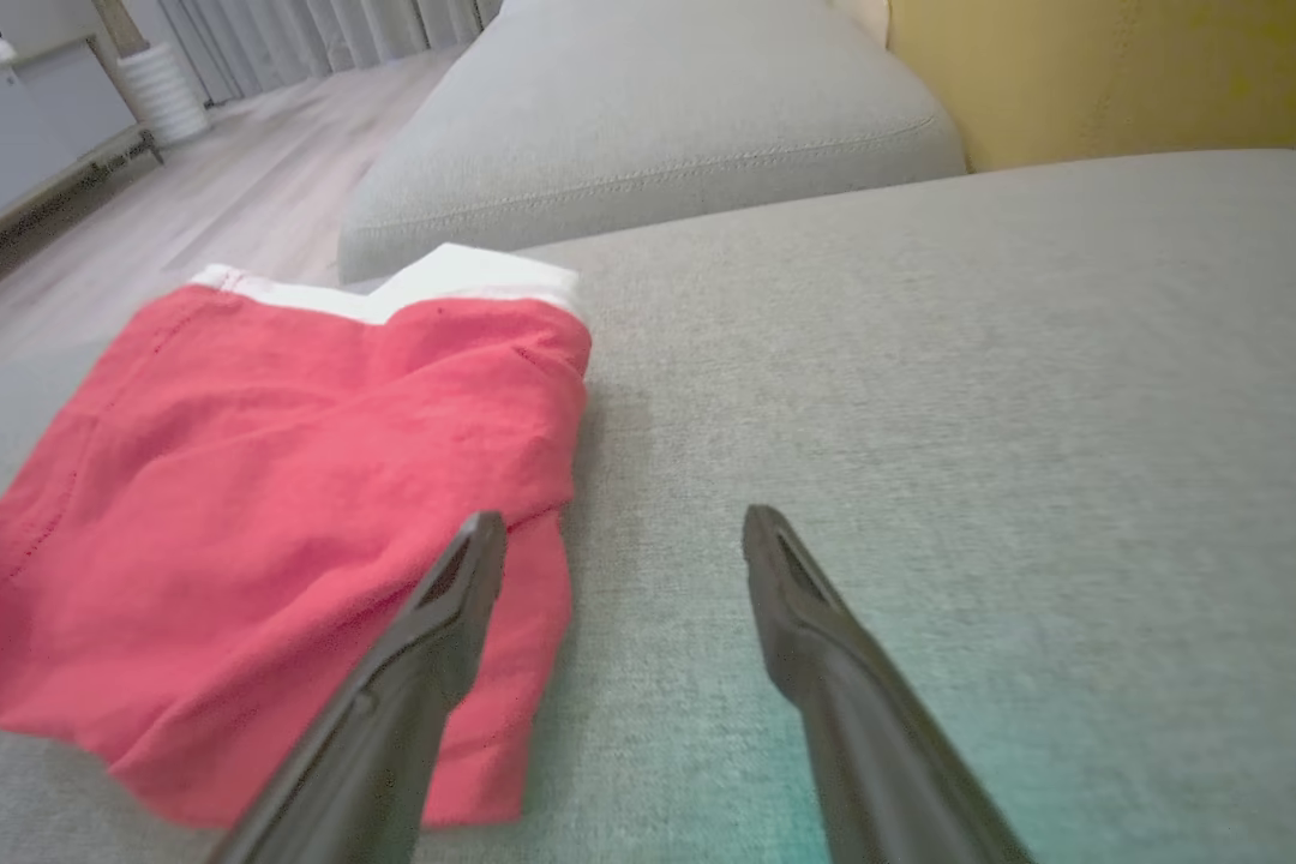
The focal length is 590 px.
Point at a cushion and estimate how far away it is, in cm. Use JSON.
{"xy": [633, 112], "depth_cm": 49.8}
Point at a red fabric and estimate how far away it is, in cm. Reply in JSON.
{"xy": [270, 457], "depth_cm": 14.4}
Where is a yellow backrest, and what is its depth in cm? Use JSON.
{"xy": [1071, 79], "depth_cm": 38.1}
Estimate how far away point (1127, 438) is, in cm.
15.5
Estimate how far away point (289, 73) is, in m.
3.11
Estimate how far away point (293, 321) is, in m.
0.19
